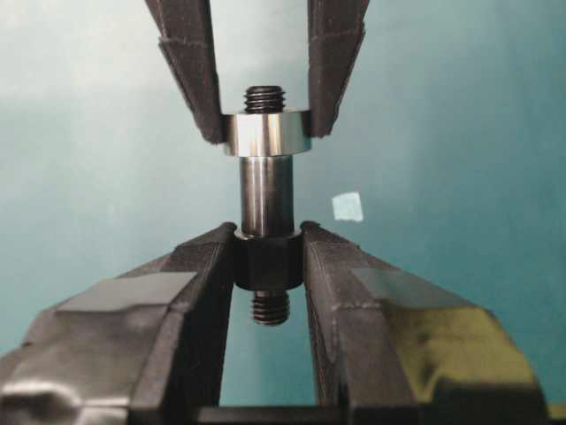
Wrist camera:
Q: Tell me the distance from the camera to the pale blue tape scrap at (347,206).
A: Around 23.6 cm.
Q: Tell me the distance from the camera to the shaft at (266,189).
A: Around 15.1 cm.
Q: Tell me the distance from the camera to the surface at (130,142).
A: Around 25.8 cm.
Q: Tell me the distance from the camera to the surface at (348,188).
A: Around 23.9 cm.
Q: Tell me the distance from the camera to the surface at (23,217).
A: Around 25.1 cm.
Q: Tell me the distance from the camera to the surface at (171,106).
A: Around 26.2 cm.
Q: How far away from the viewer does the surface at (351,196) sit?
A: Around 23.8 cm.
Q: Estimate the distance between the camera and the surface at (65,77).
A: Around 27.3 cm.
